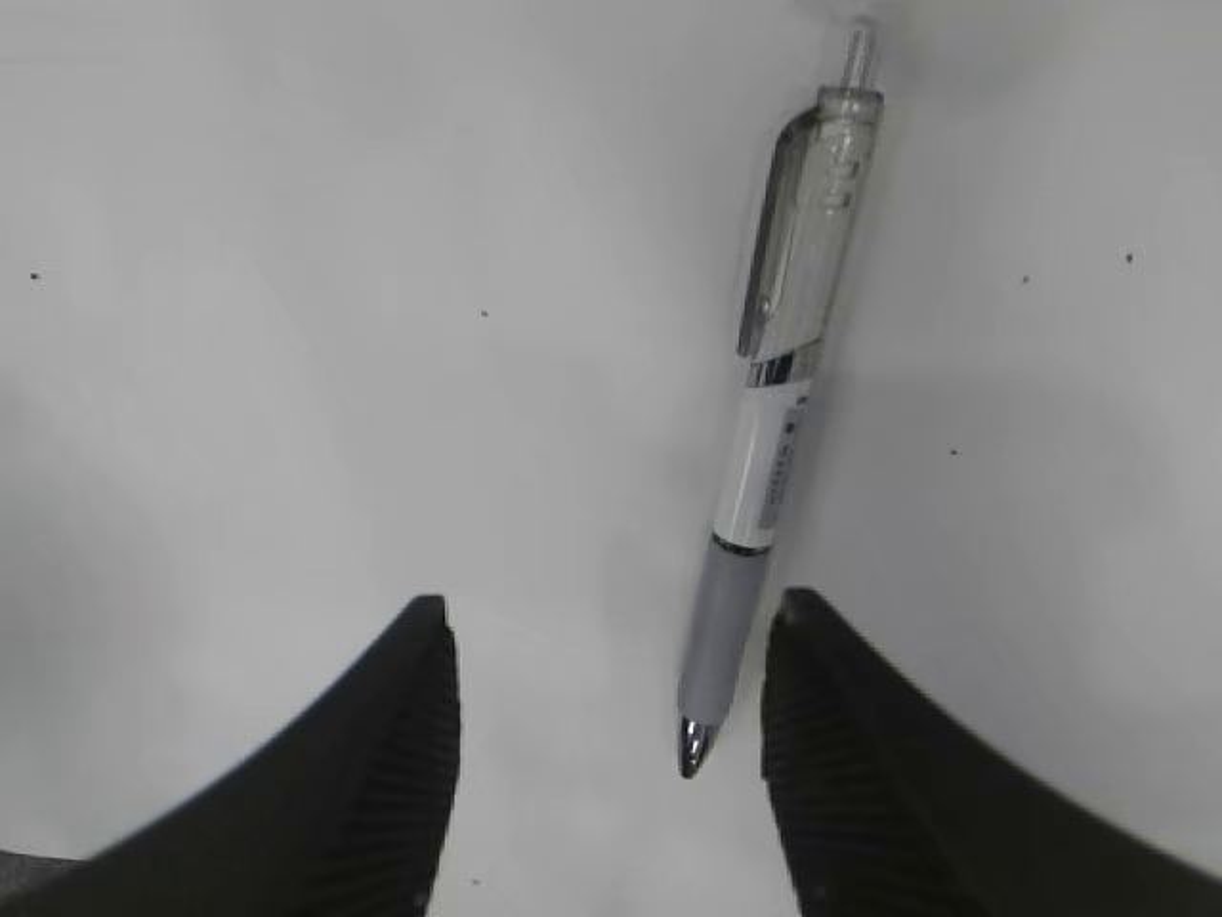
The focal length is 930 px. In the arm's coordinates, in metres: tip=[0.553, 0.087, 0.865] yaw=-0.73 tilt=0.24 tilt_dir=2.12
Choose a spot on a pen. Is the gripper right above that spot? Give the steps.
Pen: at (774, 440)
Going straight down, the gripper lands at: (678, 429)
Offset right in the picture ≈ 0.019 m
Offset up in the picture ≈ 0.003 m
Picture right, in the arm's axes = (cos(yaw), sin(yaw)) = (cos(-0.73), sin(-0.73)) = (0.745, -0.667)
Picture up, in the arm's axes = (-sin(yaw), cos(yaw)) = (0.667, 0.745)
Move = offset right * picture right + offset up * picture up = 0.019 * (0.745, -0.667) + 0.003 * (0.667, 0.745) = (0.016, -0.010) m
Goal = tip + move = (0.553, 0.087) + (0.016, -0.010) = (0.569, 0.077) m
Length of the move = sqrt(0.016^2 + (-0.010)^2) = 0.019 m
Lined up (within 0.02 m)? 0.019 < 0.02, so yes
